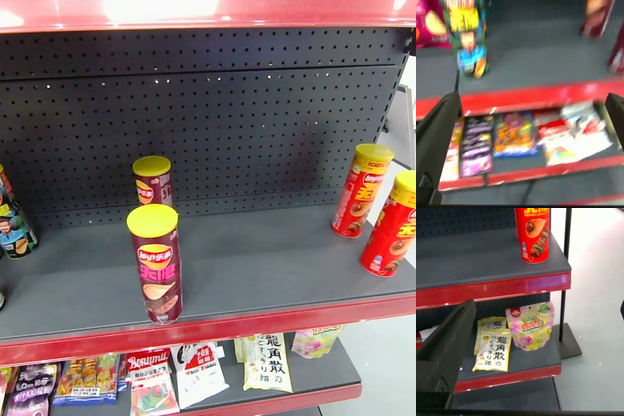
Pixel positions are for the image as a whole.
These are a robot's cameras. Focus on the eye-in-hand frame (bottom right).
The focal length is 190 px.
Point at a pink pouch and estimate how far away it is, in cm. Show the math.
Position in the image: (530, 326)
Opposite edges: (511, 331), (552, 323)
Size in the image = √((552 - 511)² + (331 - 323)²) = 42 px
Actual size ≈ 16.4 cm
Depth = focal length · actual size / size in the image = 190 · 16.4 / 42 = 74.2 cm
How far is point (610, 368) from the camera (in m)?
1.345
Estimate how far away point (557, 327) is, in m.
1.551
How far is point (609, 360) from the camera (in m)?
1.385
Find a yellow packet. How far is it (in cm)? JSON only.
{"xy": [493, 343], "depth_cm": 80.2}
